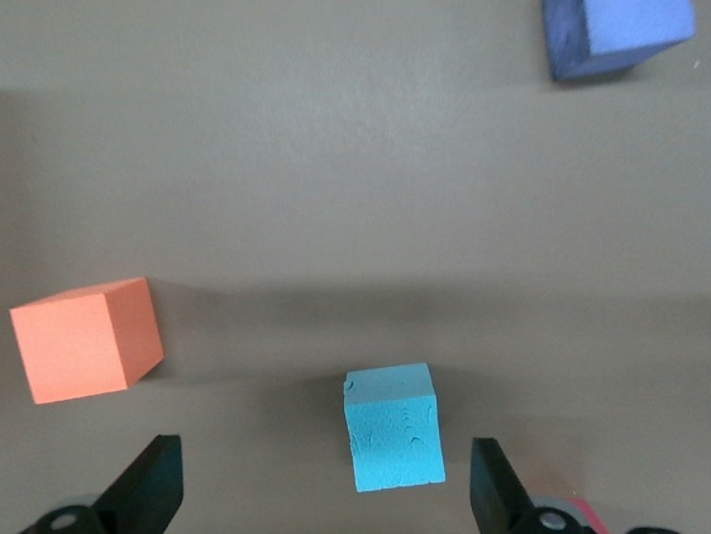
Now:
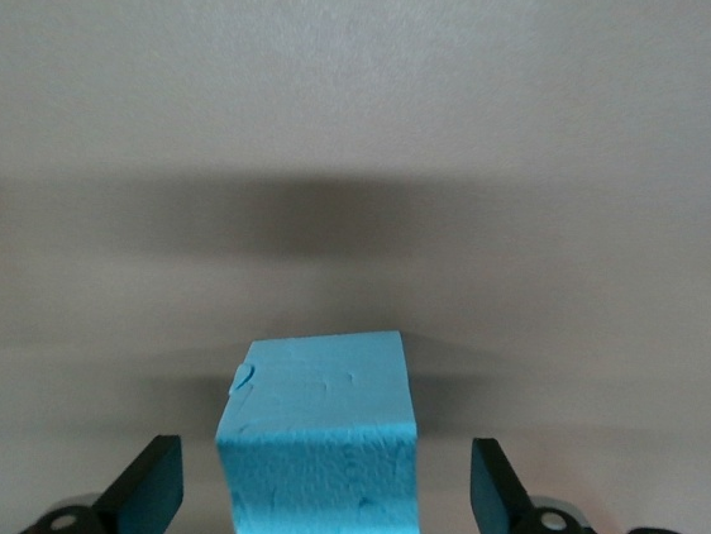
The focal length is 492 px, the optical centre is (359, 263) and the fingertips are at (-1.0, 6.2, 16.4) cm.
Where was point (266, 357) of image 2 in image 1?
[357, 378]
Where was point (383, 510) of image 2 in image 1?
[423, 443]
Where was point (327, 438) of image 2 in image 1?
[395, 405]
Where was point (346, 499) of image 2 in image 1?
[405, 437]
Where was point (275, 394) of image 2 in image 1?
[366, 391]
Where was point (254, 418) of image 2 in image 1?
[360, 398]
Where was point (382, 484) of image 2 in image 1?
[422, 428]
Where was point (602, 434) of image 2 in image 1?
[552, 421]
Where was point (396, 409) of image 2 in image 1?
[427, 392]
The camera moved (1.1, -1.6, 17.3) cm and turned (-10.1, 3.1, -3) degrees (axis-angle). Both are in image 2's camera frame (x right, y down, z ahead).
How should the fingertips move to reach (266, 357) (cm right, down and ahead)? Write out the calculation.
In image 1: (357, 378)
Lens distortion: small
Corrected for the turn = (357, 378) rotated by (10.1, -3.1, 3) degrees = (327, 288)
Shift in y = 288 - 357 = -69 px
Pixels from centre = 288 - 263 = 25 px
Depth = (focal length · move down - pixels from centre · move ahead) / shift = (492 · (-1.6) - 25 · 17.3) / (-69) = (-787.2 - 432.5) / (-69) = -1219.7 / (-69) = 17.7 cm
Right of the camera = (x - centre x) · depth / focal length = (266 - 359) · 17.7 / 492 = -3.3 cm
Down from the camera = (y - centre y) · depth / focal length = (357 - 263) · 17.7 / 492 = 3.4 cm
Offset = (right, down, depth) - fingertips = (-3.3, 3.4, 17.7) - (-1.0, 6.2, 16.4) = (-2.3, -2.8, 1.3) cm
If I closed now, would that point be between the fingertips? no
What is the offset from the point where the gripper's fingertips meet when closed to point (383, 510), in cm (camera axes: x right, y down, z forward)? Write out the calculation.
In image 1: (423, 443)
Lens distortion: small
Corrected for the turn = (423, 443) rotated by (10.1, -3.1, 3) degrees = (387, 351)
Shift in y = 351 - 510 = -159 px
Pixels from centre = 351 - 263 = 88 px
Depth = (focal length · move down - pixels from centre · move ahead) / shift = (492 · (-1.6) - 88 · 17.3) / (-159) = (-787.2 - 1522.4) / (-159) = -2309.6 / (-159) = 14.5 cm
Right of the camera = (x - centre x) · depth / focal length = (383 - 359) · 14.5 / 492 = 0.7 cm
Down from the camera = (y - centre y) · depth / focal length = (510 - 263) · 14.5 / 492 = 7.3 cm
Offset = (right, down, depth) - fingertips = (0.7, 7.3, 14.5) - (-1.0, 6.2, 16.4) = (1.7, 1.1, -1.9) cm
If I closed now, would that point be between the fingertips? yes
